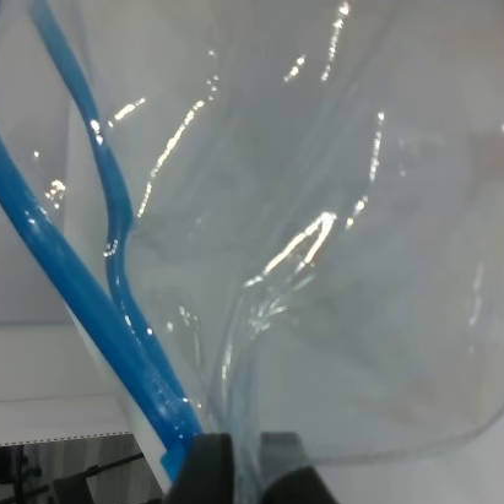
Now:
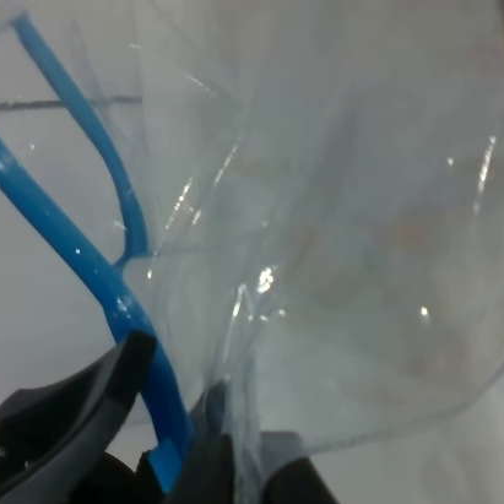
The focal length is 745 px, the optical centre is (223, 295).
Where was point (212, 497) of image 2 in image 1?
on the gripper
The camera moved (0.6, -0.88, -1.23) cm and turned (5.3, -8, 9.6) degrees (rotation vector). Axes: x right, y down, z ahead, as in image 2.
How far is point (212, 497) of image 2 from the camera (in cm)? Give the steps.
In image 1: it moves with the camera, so can't triangulate
Depth by eye: about 9.4 cm
